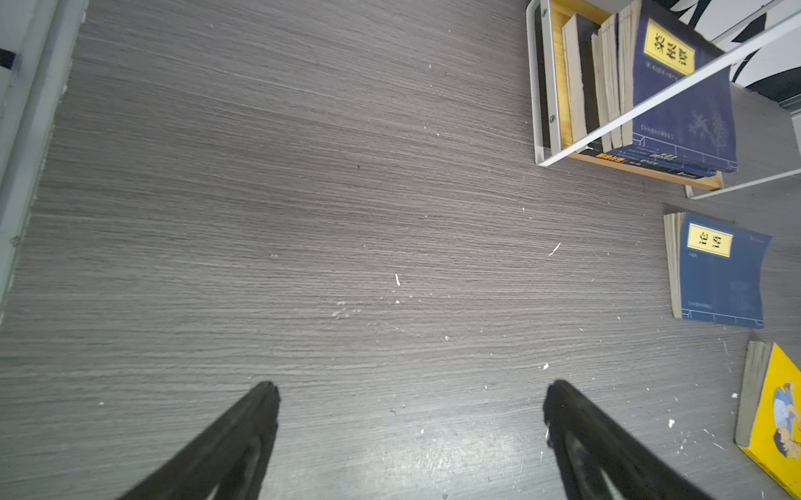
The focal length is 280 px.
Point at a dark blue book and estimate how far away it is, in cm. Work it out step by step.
Location: (716, 252)
Edges: (709, 321), (718, 221)
Span in pixels = √((718 − 709)² + (321 − 221)²) = 100 px
True span ≈ 13.1 cm
Distance from the camera = focal length × true span ÷ span in pixels = 280 × 13.1 ÷ 100 = 36.7 cm
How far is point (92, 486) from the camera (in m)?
0.166
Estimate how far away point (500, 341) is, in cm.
27.2
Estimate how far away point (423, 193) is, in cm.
27.1
